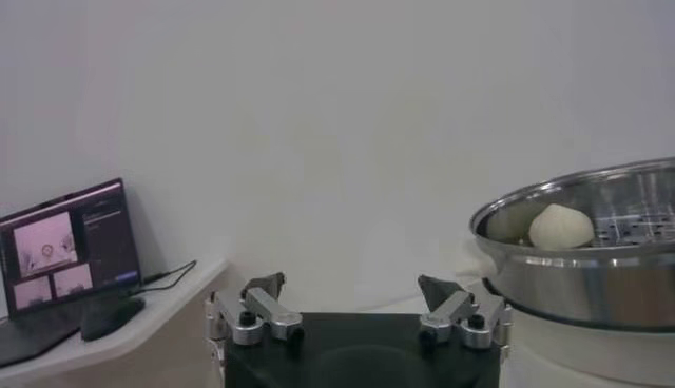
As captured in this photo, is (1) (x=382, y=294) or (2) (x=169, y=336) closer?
(1) (x=382, y=294)

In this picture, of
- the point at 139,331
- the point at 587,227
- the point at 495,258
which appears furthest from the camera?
the point at 139,331

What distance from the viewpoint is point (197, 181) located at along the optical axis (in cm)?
80.6

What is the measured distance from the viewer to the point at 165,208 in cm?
82.3

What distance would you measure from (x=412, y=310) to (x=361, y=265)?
0.482 ft

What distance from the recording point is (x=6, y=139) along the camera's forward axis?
0.845 meters

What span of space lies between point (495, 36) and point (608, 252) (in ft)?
1.833

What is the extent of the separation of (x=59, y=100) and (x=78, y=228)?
308 millimetres

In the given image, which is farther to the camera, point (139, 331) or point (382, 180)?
point (382, 180)

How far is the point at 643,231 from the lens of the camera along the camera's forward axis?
0.447 meters

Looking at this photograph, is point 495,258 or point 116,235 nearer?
point 495,258

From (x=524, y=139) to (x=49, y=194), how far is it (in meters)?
1.116

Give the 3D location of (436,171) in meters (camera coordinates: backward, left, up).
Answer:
(-0.742, -0.207, 0.051)

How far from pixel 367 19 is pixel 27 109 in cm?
83.3

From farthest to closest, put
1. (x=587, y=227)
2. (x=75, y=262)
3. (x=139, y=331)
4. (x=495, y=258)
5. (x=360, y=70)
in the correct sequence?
1. (x=75, y=262)
2. (x=360, y=70)
3. (x=139, y=331)
4. (x=587, y=227)
5. (x=495, y=258)

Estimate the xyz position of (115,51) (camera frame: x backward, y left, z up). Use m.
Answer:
(-0.790, 0.515, 0.331)

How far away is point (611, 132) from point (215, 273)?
0.848 metres

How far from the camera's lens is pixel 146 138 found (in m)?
0.808

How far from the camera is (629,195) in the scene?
476mm

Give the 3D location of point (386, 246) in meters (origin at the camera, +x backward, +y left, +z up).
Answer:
(-0.773, -0.105, -0.113)

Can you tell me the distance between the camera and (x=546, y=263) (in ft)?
1.038

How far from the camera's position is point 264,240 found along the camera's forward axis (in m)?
0.805

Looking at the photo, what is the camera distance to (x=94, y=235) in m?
0.792
